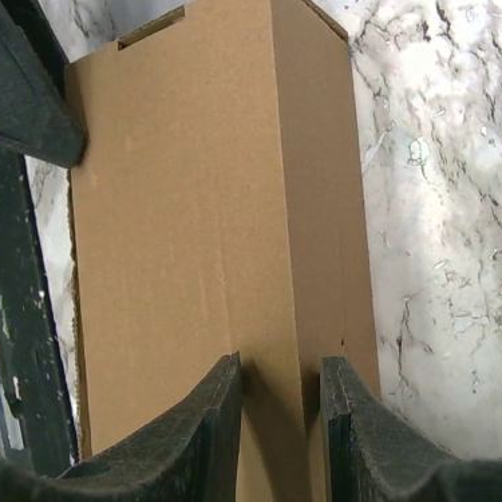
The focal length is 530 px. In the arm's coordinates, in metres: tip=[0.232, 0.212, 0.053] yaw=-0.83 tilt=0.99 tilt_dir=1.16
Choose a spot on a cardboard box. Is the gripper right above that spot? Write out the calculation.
Cardboard box: pixel (220, 208)
Where the gripper would land: (283, 365)
Gap right in the picture: about -0.017 m
Gap up in the picture: about 0.045 m
Picture right, in the arm's axes = (cos(yaw), sin(yaw)) = (cos(-0.83), sin(-0.83)) = (0.675, -0.738)
Picture up, in the arm's axes = (-sin(yaw), cos(yaw)) = (0.738, 0.675)
Move = gap right * picture right + gap up * picture up = -0.017 * (0.675, -0.738) + 0.045 * (0.738, 0.675) = (0.022, 0.043) m
Target = tip + move = (0.232, 0.212) + (0.022, 0.043) = (0.254, 0.255) m
Distance to move = sqrt(0.022^2 + 0.043^2) = 0.048 m
Lined up (within 0.02 m)? 0.048 >= 0.02, so no
